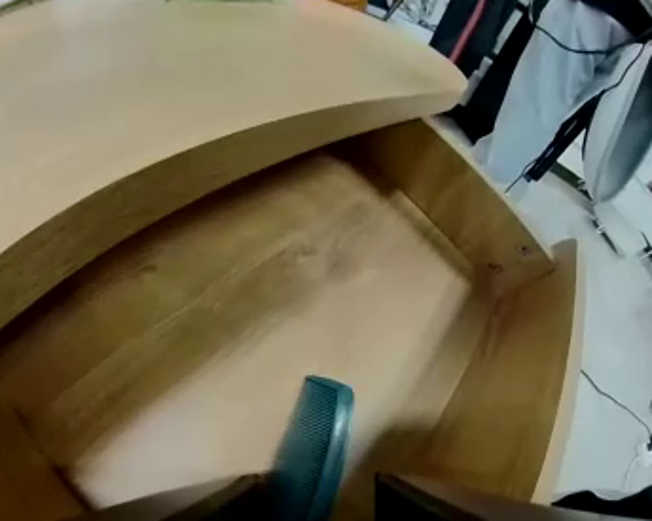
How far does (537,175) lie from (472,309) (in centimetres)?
169.4

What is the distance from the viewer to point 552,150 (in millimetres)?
1357

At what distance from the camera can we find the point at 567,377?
0.372 ft

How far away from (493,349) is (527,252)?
88mm

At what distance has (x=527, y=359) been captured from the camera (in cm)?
14.5

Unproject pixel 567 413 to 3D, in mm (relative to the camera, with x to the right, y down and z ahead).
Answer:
(119, 66, 102)

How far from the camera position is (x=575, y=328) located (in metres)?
0.14

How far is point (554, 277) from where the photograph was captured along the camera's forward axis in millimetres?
191

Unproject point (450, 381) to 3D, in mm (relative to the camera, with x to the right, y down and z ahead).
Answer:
(86, 79, 174)

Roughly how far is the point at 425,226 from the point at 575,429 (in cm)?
86.8

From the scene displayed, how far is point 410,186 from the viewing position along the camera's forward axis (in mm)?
252

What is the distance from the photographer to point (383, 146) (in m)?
0.25

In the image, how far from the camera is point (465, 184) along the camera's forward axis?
0.23 m

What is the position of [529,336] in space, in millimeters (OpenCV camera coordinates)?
(133, 42, 161)

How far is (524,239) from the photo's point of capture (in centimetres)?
21.0
